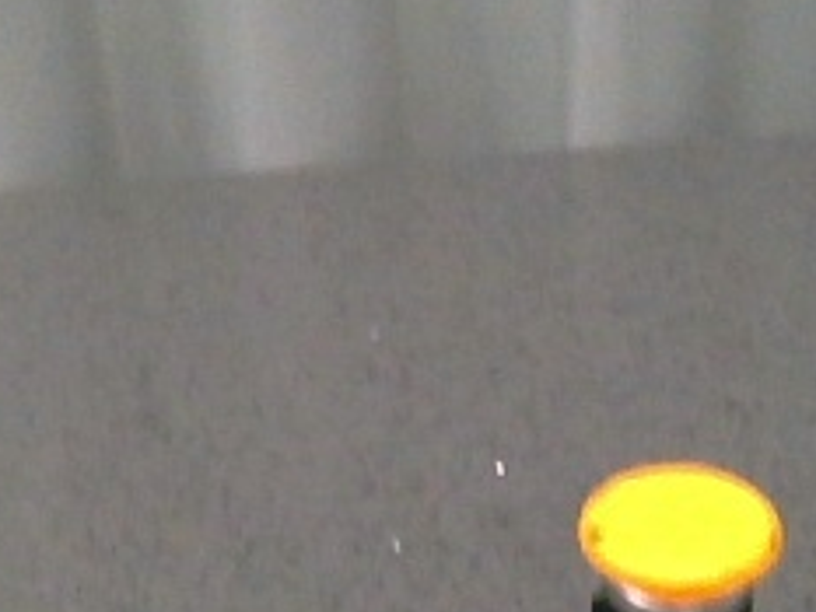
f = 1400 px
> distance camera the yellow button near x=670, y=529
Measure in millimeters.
272 millimeters
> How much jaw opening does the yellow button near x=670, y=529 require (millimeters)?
38 millimeters
